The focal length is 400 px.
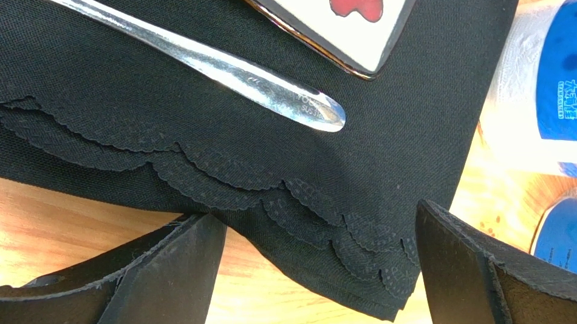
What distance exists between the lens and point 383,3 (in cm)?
15.6

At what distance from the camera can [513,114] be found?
21.4 centimetres

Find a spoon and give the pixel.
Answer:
(218, 66)

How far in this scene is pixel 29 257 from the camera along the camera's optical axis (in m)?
0.125

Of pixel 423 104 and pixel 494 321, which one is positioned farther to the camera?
pixel 423 104

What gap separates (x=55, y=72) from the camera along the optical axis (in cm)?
11.5

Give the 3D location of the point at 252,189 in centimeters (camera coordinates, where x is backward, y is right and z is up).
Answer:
(-13.9, -1.2, -1.0)

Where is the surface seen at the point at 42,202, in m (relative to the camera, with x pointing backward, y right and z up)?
(-0.126, -0.075, -0.013)

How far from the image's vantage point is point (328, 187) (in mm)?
164

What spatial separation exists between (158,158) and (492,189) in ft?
0.706

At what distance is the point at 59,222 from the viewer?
128 millimetres

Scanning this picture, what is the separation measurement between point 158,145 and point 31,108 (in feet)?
0.113

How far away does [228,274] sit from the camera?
0.526 feet

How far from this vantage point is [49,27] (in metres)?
0.114

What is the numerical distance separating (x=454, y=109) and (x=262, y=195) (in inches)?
4.67

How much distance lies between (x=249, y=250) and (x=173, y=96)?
0.070 meters

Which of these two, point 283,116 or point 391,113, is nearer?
point 283,116

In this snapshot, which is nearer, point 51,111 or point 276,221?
point 51,111
